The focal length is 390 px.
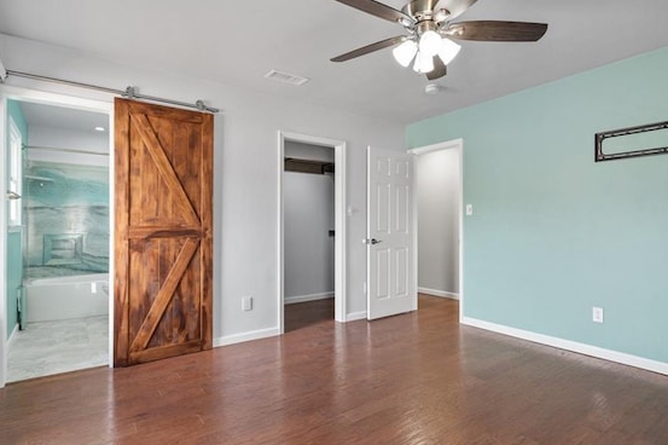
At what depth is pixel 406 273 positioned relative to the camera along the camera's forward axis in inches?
199

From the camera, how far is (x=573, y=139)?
349 cm

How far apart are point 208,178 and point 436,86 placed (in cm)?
235

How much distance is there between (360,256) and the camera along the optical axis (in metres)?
4.77

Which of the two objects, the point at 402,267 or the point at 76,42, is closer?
the point at 76,42

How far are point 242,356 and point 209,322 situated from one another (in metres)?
0.46

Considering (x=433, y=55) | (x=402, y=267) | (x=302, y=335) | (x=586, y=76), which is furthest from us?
(x=402, y=267)

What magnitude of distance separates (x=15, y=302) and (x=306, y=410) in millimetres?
3807

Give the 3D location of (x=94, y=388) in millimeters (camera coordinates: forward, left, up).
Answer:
(2850, 1698, -1183)

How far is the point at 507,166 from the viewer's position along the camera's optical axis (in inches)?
159

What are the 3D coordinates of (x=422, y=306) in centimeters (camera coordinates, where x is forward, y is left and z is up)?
(544, -126, -119)

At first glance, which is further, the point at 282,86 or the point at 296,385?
the point at 282,86

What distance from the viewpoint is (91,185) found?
5.71m

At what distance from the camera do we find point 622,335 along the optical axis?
10.3ft

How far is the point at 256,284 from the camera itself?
3996 mm

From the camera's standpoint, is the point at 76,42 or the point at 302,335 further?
the point at 302,335

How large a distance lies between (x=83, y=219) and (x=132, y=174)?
119 inches

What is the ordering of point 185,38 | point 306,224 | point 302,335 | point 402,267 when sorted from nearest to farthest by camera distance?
point 185,38 → point 302,335 → point 402,267 → point 306,224

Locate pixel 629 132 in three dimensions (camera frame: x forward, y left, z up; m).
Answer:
(3.10, -2.46, 0.75)

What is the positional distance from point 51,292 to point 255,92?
3.48 metres

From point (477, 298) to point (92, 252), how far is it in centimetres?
527

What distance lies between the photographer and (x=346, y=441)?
2.10m

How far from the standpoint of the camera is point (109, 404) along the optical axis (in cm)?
260
